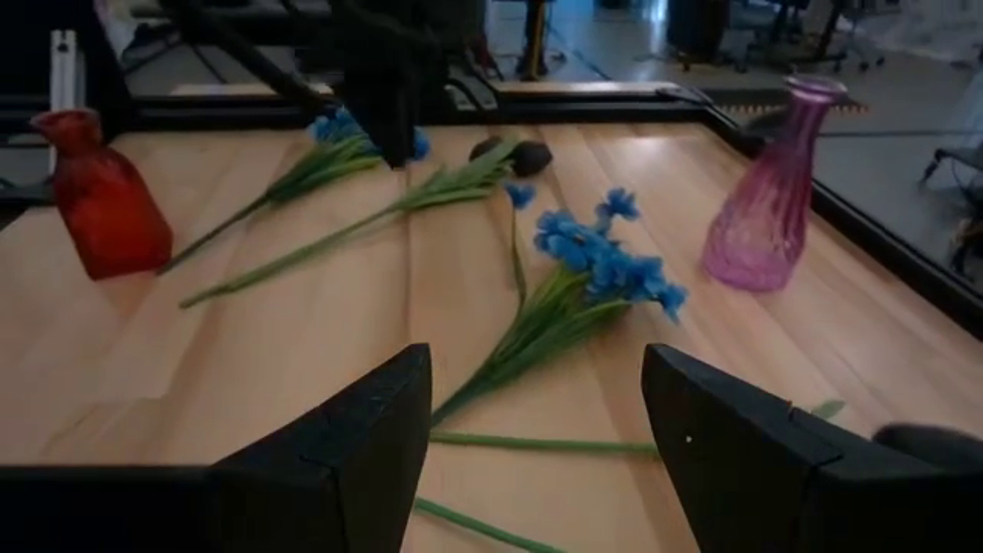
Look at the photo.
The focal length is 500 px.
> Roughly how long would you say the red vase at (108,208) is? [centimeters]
11.3
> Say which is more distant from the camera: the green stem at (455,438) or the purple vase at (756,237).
purple vase
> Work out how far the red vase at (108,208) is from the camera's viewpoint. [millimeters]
344
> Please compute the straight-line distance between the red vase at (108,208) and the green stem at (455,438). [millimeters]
293
